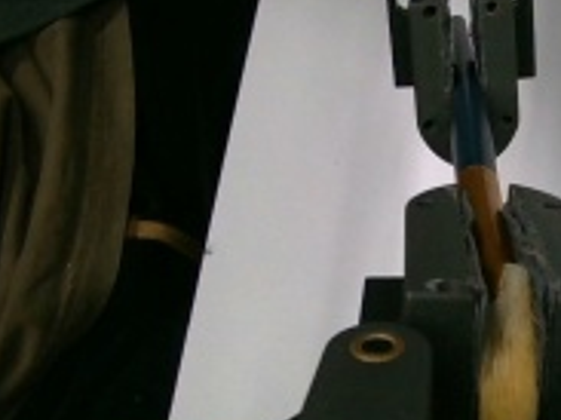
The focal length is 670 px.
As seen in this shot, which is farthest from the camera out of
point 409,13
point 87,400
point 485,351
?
point 87,400

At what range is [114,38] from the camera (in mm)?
410

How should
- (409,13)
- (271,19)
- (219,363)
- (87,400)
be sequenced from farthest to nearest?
(87,400) → (271,19) → (219,363) → (409,13)

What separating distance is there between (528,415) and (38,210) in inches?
12.48

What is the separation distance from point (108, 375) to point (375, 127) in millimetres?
203

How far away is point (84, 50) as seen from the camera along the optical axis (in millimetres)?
403

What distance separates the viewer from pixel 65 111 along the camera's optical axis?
37.5cm

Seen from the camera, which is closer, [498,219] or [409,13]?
[498,219]

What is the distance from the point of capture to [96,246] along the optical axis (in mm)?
368

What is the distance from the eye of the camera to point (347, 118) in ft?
0.85

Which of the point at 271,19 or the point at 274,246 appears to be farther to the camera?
the point at 271,19

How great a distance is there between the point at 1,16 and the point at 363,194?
0.25 m

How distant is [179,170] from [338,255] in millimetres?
176

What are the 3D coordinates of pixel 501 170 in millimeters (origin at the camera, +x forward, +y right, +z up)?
(235, 81, 15)

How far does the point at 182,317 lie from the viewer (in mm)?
383

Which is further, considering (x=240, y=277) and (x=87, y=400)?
(x=87, y=400)

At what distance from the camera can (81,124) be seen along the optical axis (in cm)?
38.0

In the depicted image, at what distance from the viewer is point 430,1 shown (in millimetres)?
150

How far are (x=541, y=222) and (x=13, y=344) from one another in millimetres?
306

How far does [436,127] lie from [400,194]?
0.09 metres

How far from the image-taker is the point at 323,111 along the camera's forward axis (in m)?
0.26

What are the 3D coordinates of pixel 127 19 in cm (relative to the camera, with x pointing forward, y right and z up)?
(41.5, -8.7, 11.2)

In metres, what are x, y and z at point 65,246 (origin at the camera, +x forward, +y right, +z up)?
(0.358, -0.103, -0.018)
